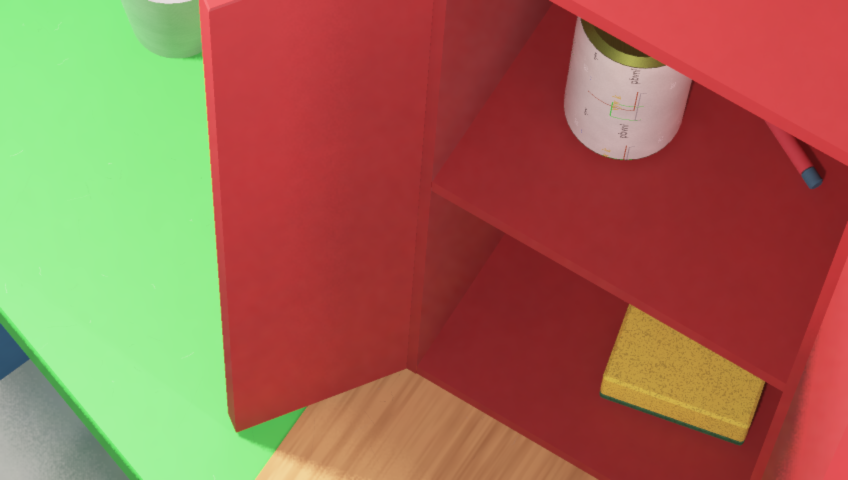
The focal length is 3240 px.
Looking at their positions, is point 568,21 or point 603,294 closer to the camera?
point 568,21

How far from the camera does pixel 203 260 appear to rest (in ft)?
6.778

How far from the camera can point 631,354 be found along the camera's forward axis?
1999 millimetres

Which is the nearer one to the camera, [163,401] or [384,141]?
[384,141]

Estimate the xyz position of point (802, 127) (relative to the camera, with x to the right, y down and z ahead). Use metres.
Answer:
(0.172, -0.051, 1.477)

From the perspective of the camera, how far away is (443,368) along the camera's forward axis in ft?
6.652

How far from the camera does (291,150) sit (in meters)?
1.668

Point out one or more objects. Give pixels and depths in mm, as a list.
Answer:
- sponge [679,380]: 1993 mm

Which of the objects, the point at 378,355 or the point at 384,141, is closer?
the point at 384,141

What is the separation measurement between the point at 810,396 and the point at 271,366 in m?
0.415

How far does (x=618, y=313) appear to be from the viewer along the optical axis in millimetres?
2046

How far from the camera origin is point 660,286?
68.86 inches

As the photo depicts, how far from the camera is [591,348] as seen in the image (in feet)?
6.680

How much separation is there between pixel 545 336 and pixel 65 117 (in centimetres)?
34.5

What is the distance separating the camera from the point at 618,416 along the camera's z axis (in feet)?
6.622

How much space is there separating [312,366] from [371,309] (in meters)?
0.069

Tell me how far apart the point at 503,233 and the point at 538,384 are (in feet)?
0.337

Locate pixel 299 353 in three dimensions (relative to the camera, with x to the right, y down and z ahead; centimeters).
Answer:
(-7.4, 6.8, 193.6)
